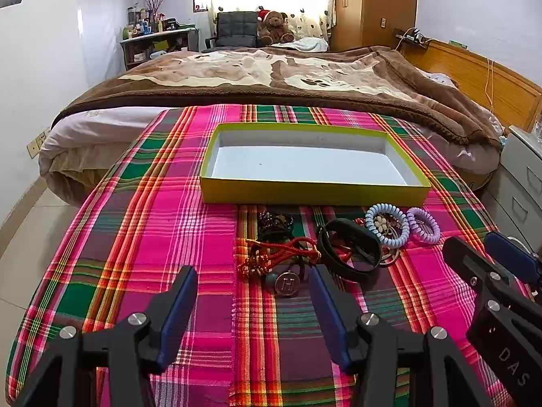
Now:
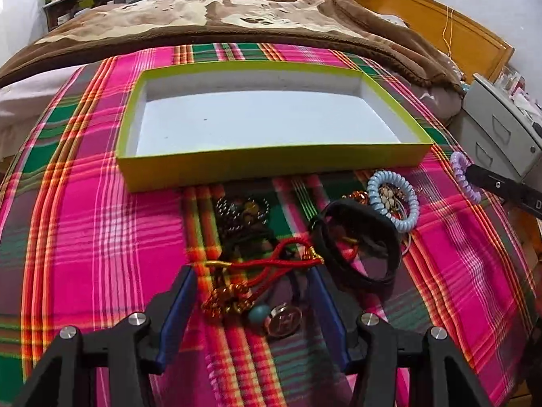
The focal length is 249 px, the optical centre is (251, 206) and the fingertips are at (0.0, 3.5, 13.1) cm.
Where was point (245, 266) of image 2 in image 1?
[269, 246]
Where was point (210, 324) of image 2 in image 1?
[240, 279]
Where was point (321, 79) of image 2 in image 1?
[353, 139]
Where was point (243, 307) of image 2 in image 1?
[263, 271]
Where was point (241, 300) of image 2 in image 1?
[263, 266]
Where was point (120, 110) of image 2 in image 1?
[199, 149]
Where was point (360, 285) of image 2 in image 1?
[346, 275]
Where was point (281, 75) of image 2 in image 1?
[321, 135]
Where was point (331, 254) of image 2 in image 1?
[327, 252]
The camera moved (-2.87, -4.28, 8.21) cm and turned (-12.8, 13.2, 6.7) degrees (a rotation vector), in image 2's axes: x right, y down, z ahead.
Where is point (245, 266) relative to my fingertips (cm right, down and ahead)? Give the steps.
In image 1: (269, 246)
Lens distortion: small
Corrected for the turn = (269, 246) rotated by (12.8, -13.2, -6.7) degrees = (213, 191)
Shift in y = 191 - 266 = -75 px
Pixels from centre = 191 - 206 = -15 px
Depth = (focal length × move down - pixels from centre × move ahead) / shift = (249 × (-4.28) - (-15) × 8.21) / (-75) = (-1065.72 - (-123.15)) / (-75) = -942.57 / (-75) = 12.6 cm
Right of the camera = (x - centre x) × depth / focal length = (245 - 251) × 12.6 / 249 = -0.3 cm
Down from the camera = (y - centre y) × depth / focal length = (266 - 206) × 12.6 / 249 = 3.0 cm
Offset = (right, down, depth) - fingertips = (-0.3, 3.0, 12.6) - (0.0, 3.5, 13.1) = (-0.3, -0.5, -0.5) cm
Would closing now pinch that exact spot? yes
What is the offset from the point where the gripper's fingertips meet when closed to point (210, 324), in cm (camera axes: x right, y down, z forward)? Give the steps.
In image 1: (240, 279)
Lens distortion: too large to triangulate
Depth by eye ≈ 12.0 cm
Right of the camera ≈ -2.2 cm
Down from the camera ≈ 6.3 cm
Offset = (right, down, depth) - fingertips = (-2.2, 6.3, 12.0) - (0.0, 3.5, 13.1) = (-2.2, 2.8, -1.1) cm
Would closing now pinch that exact spot? no
